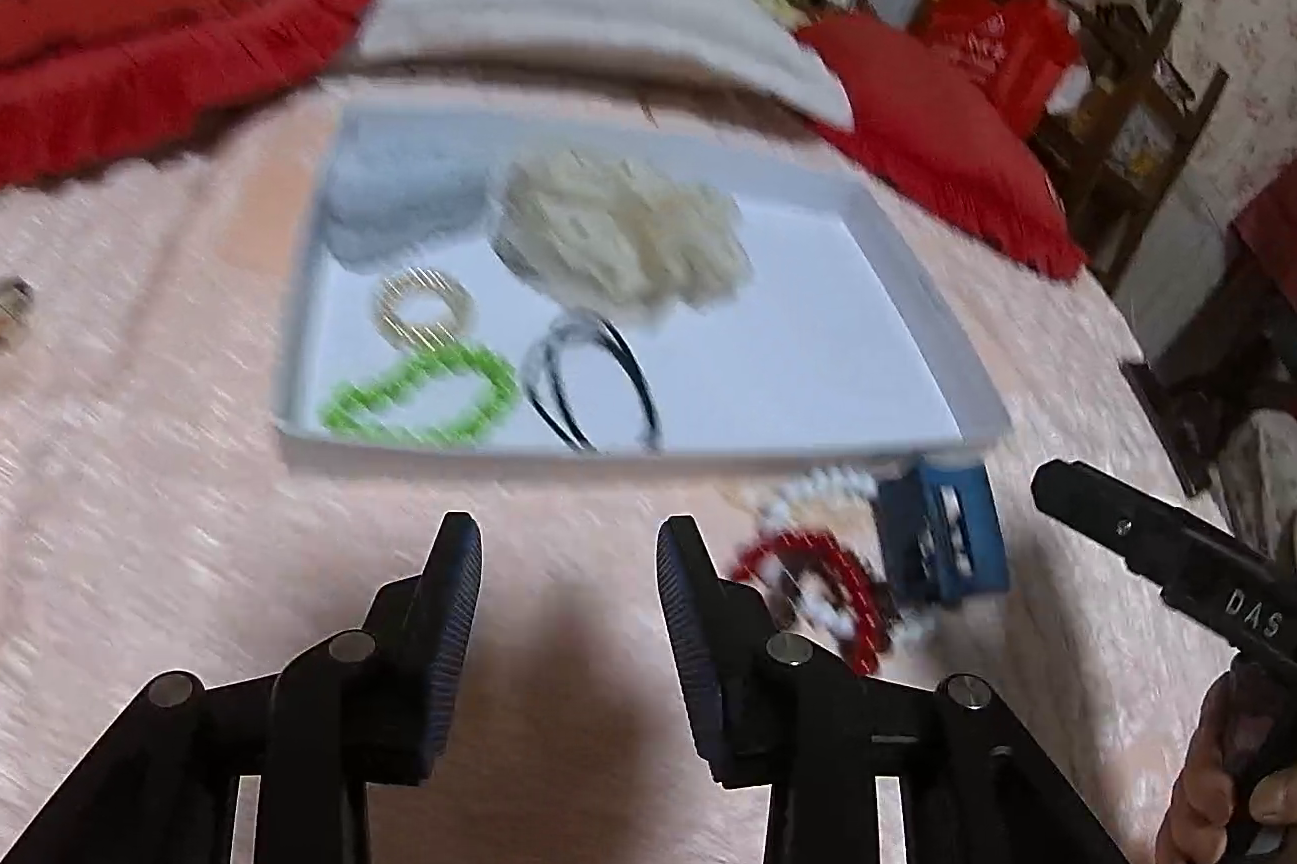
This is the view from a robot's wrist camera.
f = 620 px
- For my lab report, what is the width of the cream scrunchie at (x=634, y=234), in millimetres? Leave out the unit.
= 125
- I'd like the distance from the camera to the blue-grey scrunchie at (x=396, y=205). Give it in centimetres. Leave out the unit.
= 24.6
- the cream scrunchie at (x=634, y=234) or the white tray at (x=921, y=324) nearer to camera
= cream scrunchie
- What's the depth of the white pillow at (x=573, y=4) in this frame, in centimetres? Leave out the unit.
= 36.3
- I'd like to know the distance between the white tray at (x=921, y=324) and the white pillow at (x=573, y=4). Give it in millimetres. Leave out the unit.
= 309
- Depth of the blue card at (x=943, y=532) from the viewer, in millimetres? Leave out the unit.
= 215
